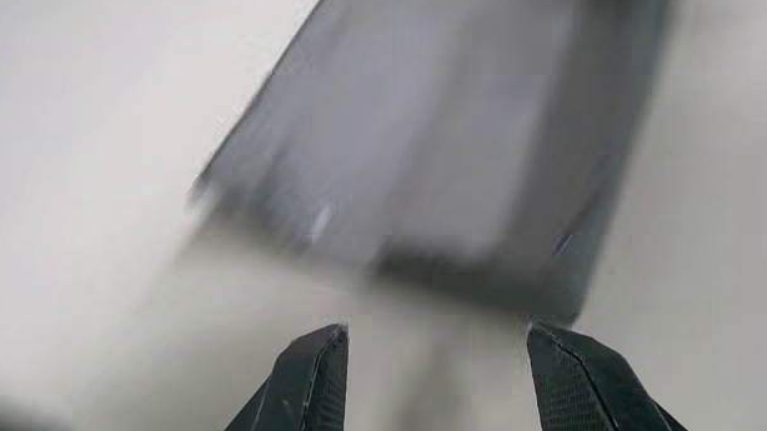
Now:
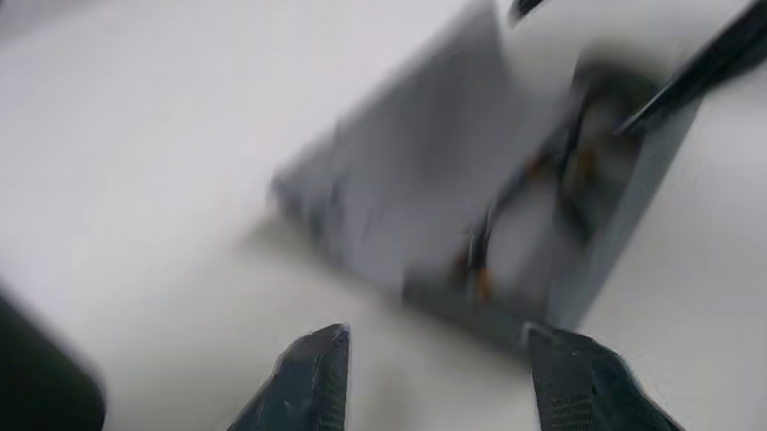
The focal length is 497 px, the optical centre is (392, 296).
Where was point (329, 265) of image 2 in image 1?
[287, 250]
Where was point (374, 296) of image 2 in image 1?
[345, 275]
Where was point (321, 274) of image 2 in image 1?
[281, 262]
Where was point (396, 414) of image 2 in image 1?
[399, 409]
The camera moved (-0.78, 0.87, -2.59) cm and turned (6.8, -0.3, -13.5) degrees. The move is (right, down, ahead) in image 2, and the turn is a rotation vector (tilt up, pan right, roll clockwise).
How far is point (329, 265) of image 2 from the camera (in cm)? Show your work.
Match in image 1: (287, 250)
Lens distortion: small
With the camera's turn undone = (287, 250) rotated by (-6.8, 0.3, 13.5) degrees = (297, 286)
Parallax in x = 297 − 329 = -32 px
Pixels from centre = 297 − 392 = -95 px
Depth = (focal length × move right − pixels from centre × move ahead) / parallax = (497 × (-0.78) − (-95) × (-2.59)) / (-32) = (-387.66 − 246.05) / (-32) = -633.71 / (-32) = 19.8 cm
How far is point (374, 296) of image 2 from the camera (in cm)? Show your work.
Match in image 1: (345, 275)
Lens distortion: small
With the camera's turn undone = (345, 275) rotated by (-6.8, 0.3, 13.5) degrees = (347, 323)
Parallax in x = 347 − 374 = -27 px
Pixels from centre = 347 − 392 = -45 px
Depth = (focal length × move right − pixels from centre × move ahead) / parallax = (497 × (-0.78) − (-45) × (-2.59)) / (-27) = (-387.66 − 116.55) / (-27) = -504.21 / (-27) = 18.7 cm
